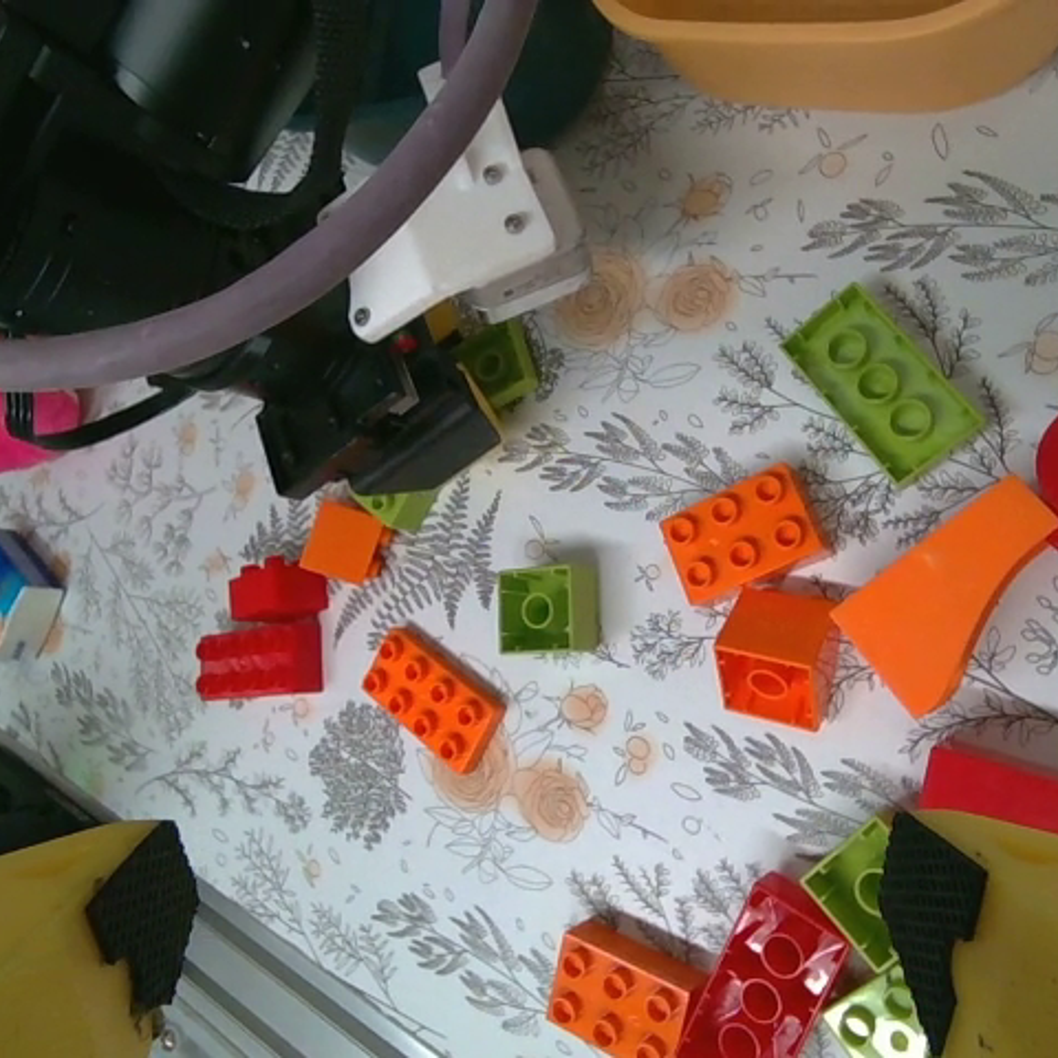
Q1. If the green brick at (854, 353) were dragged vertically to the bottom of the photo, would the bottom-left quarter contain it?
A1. No

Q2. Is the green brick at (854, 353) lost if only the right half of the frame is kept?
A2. No

